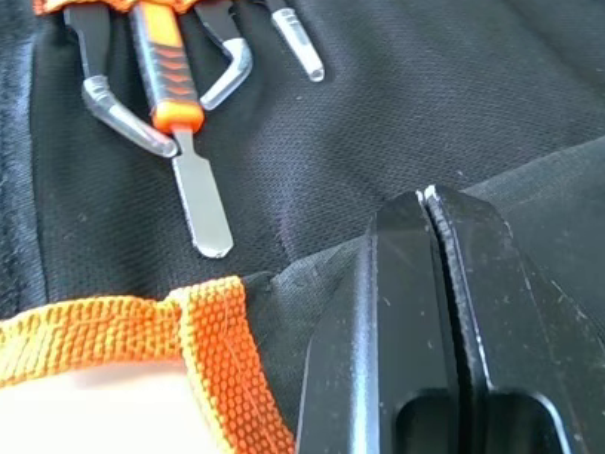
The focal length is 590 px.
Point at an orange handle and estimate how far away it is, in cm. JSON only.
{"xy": [157, 42], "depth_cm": 13.3}
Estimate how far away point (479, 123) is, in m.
0.125
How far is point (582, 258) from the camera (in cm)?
10.1
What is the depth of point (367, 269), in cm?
7.5
